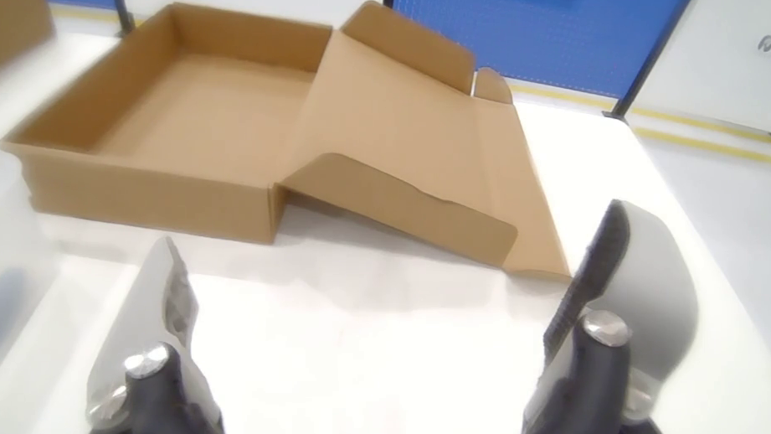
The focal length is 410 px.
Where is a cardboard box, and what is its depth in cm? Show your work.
Location: (208, 115)
Endpoints: (65, 92), (527, 147)
Size in pixels = √((527 − 65)² + (147 − 92)²) = 465 px
Actual size ≈ 49.1 cm
Depth = focal length × actual size ÷ size in pixels = 410 × 49.1 ÷ 465 = 43.3 cm
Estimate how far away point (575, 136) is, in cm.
54.3
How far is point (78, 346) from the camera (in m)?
0.264
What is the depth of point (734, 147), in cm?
248.1
